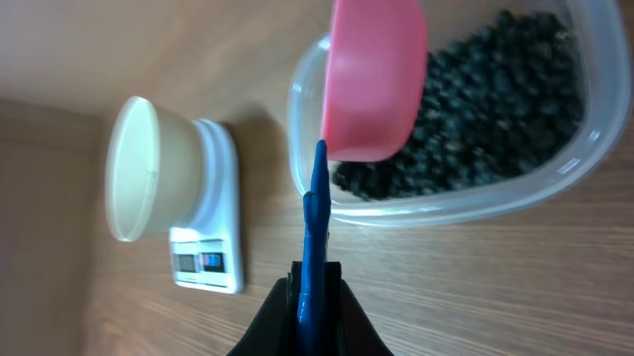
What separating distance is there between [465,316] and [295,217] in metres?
0.169

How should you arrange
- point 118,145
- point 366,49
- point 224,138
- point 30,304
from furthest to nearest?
point 30,304 > point 118,145 > point 224,138 > point 366,49

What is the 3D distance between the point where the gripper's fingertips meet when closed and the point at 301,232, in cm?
21.5

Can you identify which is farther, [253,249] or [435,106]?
[253,249]

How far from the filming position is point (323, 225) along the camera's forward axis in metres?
0.085

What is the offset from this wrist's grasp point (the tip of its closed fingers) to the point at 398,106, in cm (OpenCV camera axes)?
(3.2, -6.1, 2.3)

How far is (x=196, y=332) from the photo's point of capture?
44.0cm

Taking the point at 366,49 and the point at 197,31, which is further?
the point at 197,31

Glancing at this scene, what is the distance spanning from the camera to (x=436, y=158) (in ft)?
0.587

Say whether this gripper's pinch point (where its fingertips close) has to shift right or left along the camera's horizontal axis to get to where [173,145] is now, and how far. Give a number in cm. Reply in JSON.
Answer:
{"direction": "left", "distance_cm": 14.4}

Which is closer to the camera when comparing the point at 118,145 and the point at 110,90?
the point at 118,145

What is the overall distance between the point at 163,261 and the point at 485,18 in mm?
552

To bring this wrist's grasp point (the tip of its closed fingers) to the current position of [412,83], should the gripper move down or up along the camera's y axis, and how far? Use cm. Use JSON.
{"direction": "up", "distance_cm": 6.9}

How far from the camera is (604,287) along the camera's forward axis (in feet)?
0.509

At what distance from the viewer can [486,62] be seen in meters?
0.175

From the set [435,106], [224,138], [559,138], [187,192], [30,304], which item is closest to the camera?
[559,138]

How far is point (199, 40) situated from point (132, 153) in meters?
0.215

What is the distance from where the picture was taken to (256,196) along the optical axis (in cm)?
36.7

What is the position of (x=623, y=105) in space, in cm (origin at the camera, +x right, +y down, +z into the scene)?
(10.2, -2.4, 10.5)

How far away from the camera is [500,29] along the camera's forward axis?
17.0 cm

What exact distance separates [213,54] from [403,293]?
1.376 feet

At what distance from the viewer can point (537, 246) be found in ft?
0.575

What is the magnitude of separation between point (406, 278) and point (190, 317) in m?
0.356

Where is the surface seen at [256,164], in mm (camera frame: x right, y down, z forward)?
(-67, -15, 373)

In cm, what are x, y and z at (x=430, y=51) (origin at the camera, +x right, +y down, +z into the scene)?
(8.3, -8.9, 22.7)

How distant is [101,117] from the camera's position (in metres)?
0.995

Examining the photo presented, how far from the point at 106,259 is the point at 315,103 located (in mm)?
827
